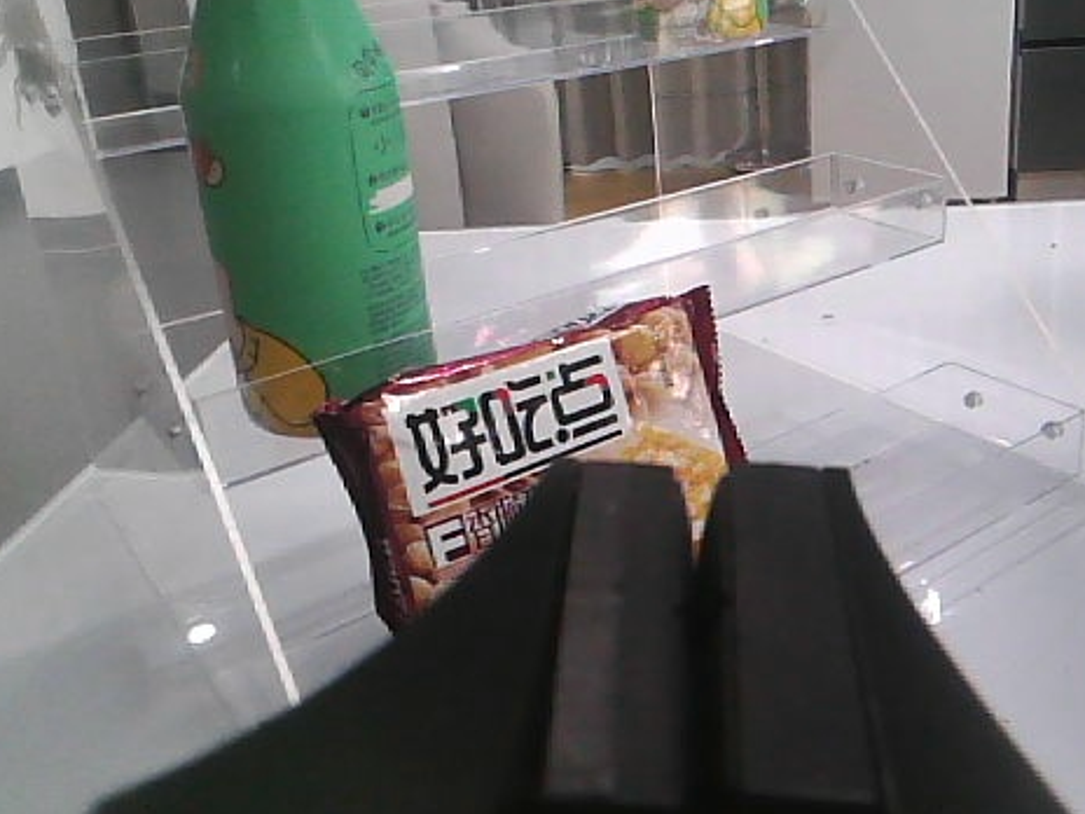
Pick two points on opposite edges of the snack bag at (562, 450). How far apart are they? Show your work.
Physical span ≈ 13.0 cm
Opposite edges: (358, 513), (720, 402)
Apparent span = √((720 - 358)² + (513 - 402)²) = 379 px
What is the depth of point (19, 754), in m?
0.393
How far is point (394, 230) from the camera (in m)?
0.373
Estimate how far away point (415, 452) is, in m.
0.343
